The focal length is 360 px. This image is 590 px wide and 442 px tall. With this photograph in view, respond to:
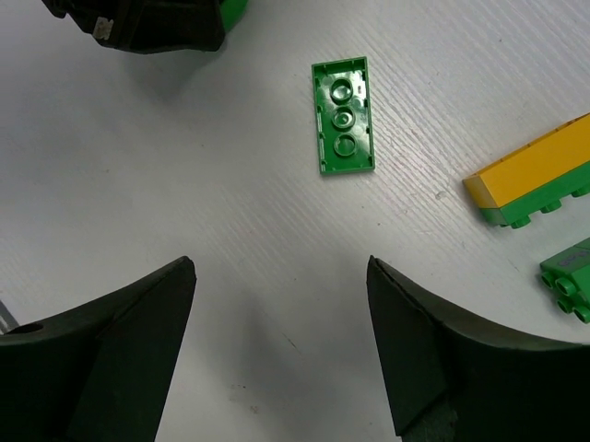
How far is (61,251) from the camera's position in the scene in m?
0.260

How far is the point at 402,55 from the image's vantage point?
0.692 feet

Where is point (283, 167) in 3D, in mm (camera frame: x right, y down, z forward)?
(-7, -37, 227)

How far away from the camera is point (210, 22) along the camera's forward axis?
7.78 inches

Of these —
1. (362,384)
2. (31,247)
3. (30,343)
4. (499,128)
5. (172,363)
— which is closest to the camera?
(30,343)

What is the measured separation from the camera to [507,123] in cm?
20.3

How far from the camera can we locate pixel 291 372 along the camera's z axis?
233mm

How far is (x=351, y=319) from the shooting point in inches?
8.82

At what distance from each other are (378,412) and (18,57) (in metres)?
0.348

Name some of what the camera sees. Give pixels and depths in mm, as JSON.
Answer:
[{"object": "yellow-topped bar", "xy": [535, 180], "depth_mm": 173}]

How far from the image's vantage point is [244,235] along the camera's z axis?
234 mm

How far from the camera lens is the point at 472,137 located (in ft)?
0.677

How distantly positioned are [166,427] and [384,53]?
286mm

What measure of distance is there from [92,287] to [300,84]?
0.202 m

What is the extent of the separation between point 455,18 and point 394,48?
1.46 inches

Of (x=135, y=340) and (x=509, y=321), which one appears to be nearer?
(x=135, y=340)

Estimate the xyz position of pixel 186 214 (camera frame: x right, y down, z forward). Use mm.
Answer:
(-72, -8, 240)

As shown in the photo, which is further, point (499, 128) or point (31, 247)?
point (31, 247)
